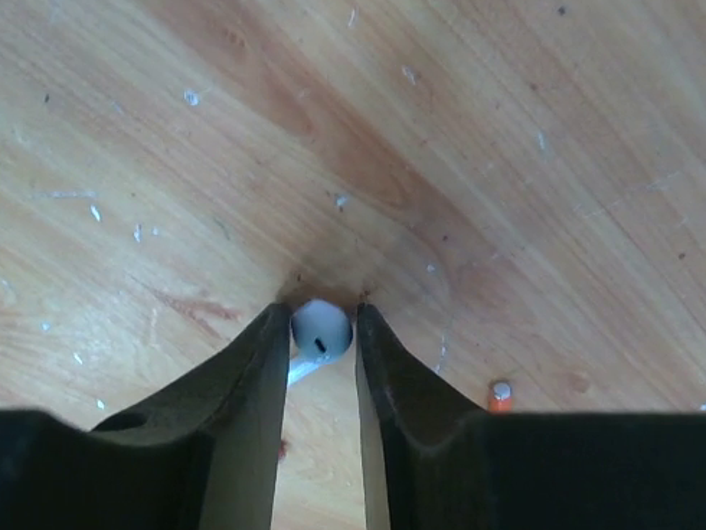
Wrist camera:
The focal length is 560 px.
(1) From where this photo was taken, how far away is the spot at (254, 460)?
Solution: Approx. 10.2 centimetres.
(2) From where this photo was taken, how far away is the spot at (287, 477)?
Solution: Approx. 20.1 centimetres.
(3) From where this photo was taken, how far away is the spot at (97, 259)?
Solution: Approx. 14.1 centimetres.
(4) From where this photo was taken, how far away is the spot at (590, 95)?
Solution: Approx. 11.3 centimetres.
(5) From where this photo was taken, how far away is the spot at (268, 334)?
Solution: Approx. 12.2 centimetres.
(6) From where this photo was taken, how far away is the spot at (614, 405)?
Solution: Approx. 17.4 centimetres.
